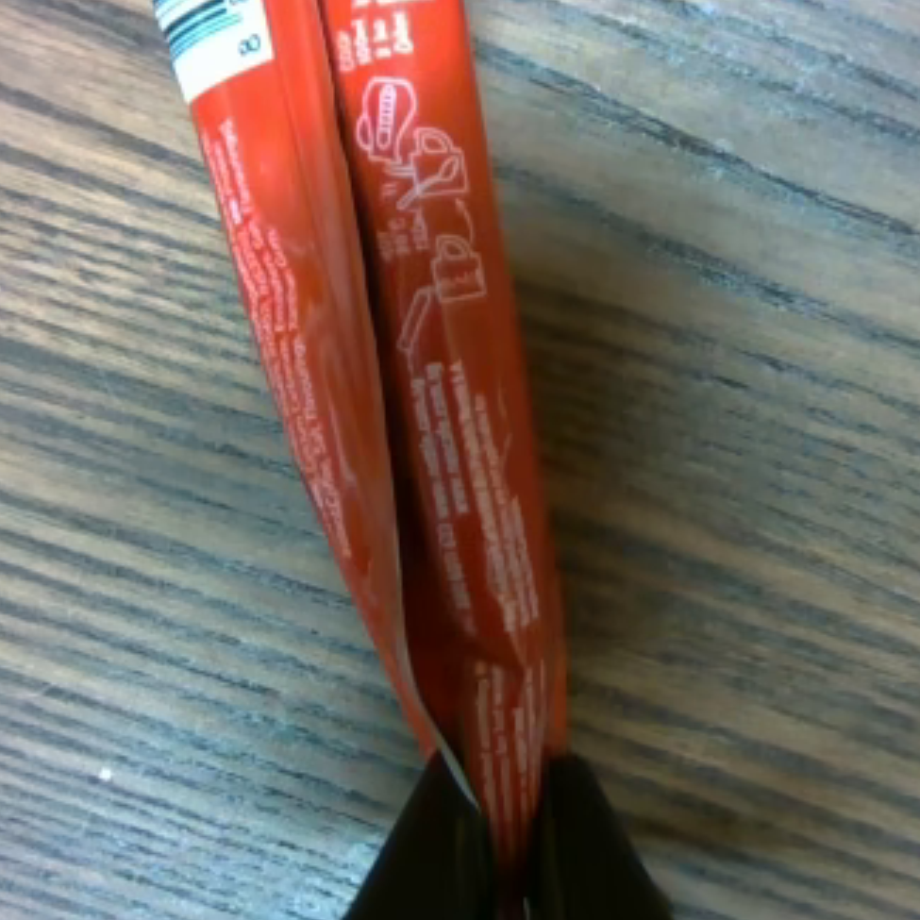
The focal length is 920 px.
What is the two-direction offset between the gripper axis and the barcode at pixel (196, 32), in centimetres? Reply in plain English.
The in-plane displacement from the gripper axis to the barcode at pixel (196, 32) amounts to 2.9 cm to the left and 7.2 cm up.

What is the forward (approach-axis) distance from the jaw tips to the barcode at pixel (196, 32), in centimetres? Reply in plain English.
Moving straight along its axis, the tool tip reaches the level of the barcode at pixel (196, 32) after 1.7 cm.

